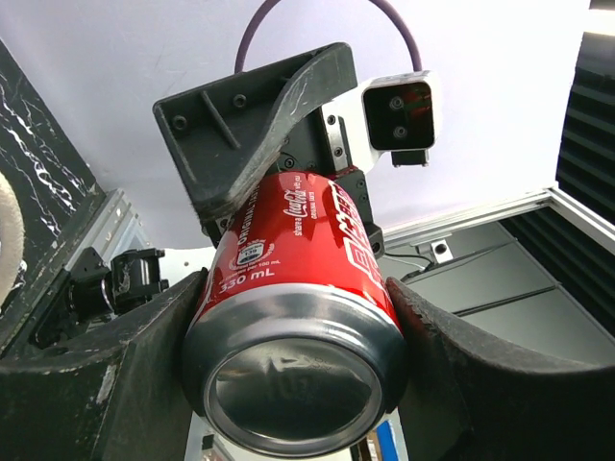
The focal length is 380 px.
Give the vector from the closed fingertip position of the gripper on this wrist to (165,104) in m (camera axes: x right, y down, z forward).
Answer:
(-0.059, -0.077, 0.020)

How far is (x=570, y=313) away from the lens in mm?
2831

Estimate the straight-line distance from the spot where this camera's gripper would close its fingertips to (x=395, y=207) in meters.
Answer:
0.776

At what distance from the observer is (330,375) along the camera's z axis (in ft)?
0.315

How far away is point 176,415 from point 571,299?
3.543 m

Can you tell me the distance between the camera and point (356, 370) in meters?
0.095

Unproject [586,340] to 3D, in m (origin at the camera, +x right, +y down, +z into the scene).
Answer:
(2.060, 0.772, 2.674)

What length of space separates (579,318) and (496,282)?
2.029ft

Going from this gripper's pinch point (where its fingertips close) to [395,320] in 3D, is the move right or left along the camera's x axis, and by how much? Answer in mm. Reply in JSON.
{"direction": "right", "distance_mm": 28}

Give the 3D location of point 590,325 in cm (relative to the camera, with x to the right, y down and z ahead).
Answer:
(213.9, 67.8, 274.0)

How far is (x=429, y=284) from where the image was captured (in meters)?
3.345

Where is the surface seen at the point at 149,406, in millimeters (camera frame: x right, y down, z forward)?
(-33, 38, 82)

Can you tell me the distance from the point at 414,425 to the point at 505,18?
792mm

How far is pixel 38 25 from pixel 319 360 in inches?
29.51

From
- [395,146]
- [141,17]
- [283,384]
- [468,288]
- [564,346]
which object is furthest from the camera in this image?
[468,288]

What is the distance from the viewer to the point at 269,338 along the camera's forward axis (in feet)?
0.292

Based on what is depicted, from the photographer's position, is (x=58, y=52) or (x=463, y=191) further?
(x=463, y=191)

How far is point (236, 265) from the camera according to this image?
0.111 meters

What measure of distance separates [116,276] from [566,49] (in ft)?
2.911

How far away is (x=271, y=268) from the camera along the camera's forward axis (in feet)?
0.338

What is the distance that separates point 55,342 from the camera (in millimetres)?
491

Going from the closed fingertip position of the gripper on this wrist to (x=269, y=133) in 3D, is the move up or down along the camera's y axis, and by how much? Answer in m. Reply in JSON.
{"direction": "up", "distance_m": 0.058}

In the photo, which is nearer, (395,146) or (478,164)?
(395,146)

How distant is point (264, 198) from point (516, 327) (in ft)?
10.776

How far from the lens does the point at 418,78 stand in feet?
0.729

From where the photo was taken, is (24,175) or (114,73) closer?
(24,175)

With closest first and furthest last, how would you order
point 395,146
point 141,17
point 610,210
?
point 395,146 → point 141,17 → point 610,210
